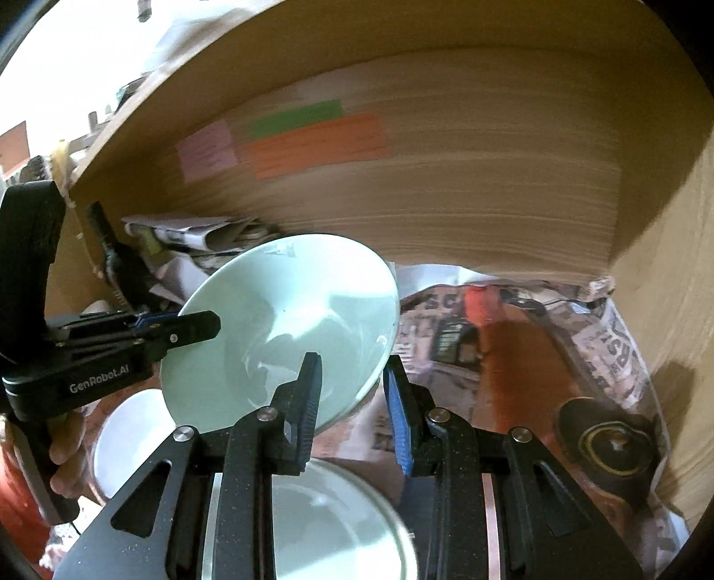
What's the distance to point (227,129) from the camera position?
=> 34.7 centimeters
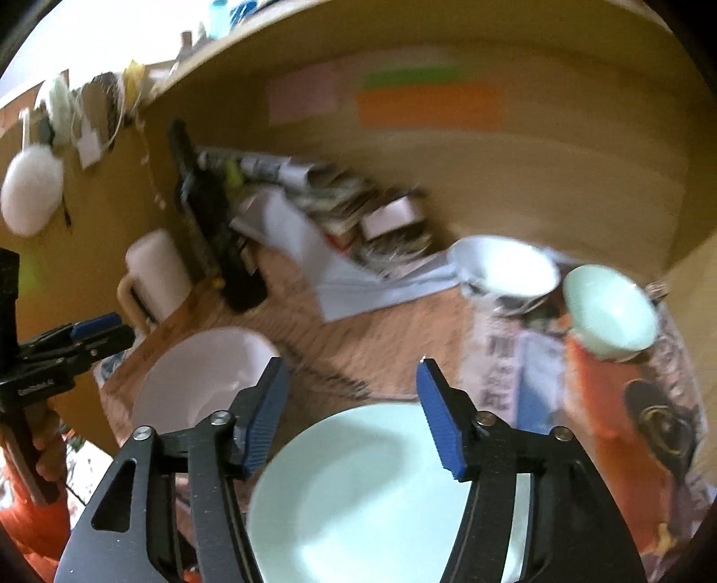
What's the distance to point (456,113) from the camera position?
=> 28.8 centimeters
